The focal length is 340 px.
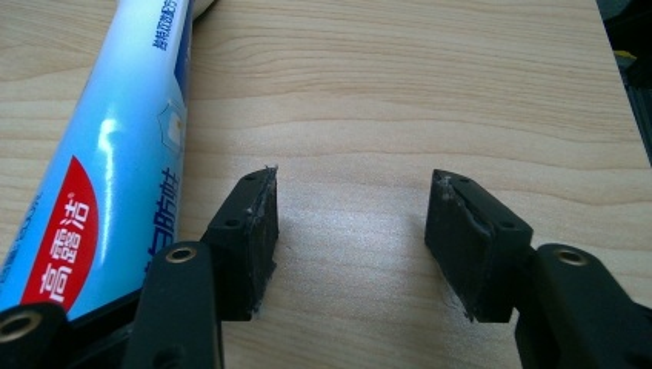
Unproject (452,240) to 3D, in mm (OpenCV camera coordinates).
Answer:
(31, 14, 81)

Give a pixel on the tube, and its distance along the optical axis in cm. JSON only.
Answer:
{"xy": [108, 146], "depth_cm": 8.0}

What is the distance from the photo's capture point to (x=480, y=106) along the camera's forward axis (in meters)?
0.137

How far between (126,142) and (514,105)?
0.141 meters

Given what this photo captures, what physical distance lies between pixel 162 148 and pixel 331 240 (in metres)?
0.057

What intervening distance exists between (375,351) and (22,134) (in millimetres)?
152

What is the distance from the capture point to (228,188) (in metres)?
0.118

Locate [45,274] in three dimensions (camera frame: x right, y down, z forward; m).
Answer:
(-0.055, 0.018, 0.065)

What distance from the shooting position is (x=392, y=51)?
0.503ft

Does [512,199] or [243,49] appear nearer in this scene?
[512,199]

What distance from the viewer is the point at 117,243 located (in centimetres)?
7.1

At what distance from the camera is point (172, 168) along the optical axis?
89mm

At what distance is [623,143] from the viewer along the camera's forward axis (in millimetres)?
129

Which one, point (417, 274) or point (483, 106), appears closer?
point (417, 274)

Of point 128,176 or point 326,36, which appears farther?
point 326,36

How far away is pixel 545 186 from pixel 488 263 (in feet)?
0.232

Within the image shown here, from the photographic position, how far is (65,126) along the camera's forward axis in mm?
132

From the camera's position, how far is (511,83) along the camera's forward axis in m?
0.144
